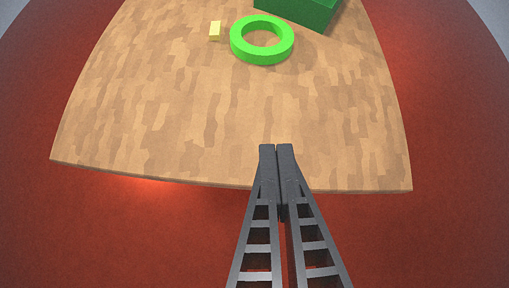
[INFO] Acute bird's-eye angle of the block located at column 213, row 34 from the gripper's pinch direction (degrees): 89
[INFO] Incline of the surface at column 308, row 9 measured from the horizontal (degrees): 90
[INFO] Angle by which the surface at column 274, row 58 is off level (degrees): 90
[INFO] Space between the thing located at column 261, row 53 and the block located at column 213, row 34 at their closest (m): 0.021
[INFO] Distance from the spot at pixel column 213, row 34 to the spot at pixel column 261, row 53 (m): 0.105
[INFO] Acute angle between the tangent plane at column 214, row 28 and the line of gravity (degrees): 90
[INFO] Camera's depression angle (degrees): 70
